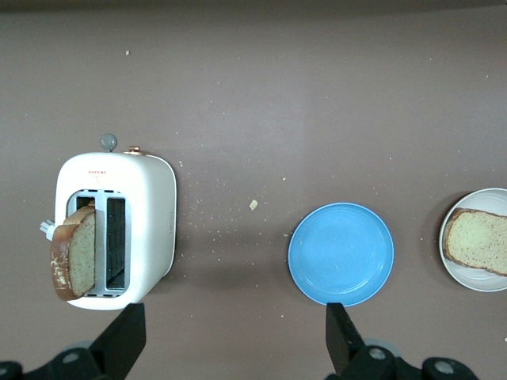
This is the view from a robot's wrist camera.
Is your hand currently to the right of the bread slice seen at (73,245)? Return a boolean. True
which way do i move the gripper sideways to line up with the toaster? left
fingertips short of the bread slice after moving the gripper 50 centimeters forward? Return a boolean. False
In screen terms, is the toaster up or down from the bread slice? up
